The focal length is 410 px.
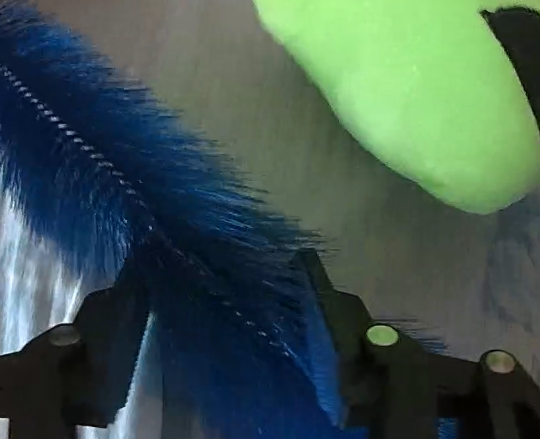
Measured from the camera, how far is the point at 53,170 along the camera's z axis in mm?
126

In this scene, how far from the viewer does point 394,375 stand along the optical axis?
0.07 metres

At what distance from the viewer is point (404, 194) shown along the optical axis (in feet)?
0.53

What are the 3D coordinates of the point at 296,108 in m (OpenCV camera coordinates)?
(0.012, -0.047, 0.171)

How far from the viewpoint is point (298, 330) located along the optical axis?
0.368 feet

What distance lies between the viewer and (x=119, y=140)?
12.6 centimetres

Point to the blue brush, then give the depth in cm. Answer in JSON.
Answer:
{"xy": [101, 157], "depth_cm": 12.4}

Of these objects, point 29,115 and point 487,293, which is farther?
point 487,293

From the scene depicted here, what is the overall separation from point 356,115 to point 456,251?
7.8 centimetres

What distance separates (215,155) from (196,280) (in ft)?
0.19

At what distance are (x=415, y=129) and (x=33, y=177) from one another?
125 millimetres

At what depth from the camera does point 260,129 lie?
0.16 meters

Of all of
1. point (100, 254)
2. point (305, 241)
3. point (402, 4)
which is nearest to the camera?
point (402, 4)

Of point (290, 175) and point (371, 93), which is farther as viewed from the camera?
point (290, 175)

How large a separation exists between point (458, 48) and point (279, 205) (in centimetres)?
8.4

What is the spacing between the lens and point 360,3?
0.332ft

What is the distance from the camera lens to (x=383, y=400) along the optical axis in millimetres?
69

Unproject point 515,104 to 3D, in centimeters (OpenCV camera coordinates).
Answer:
(6.5, -2.7, 9.0)
